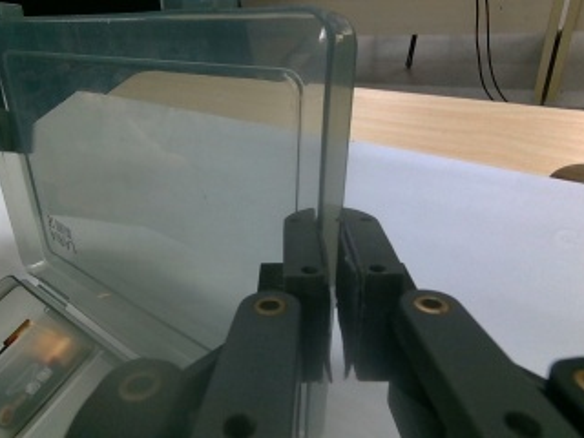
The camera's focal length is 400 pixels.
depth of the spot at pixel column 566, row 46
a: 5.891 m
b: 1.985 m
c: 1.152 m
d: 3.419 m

c: 1.152 m

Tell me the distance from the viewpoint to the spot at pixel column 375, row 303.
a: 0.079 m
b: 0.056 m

a: 0.079 m

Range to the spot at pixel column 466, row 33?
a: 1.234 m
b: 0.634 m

a: 1.234 m

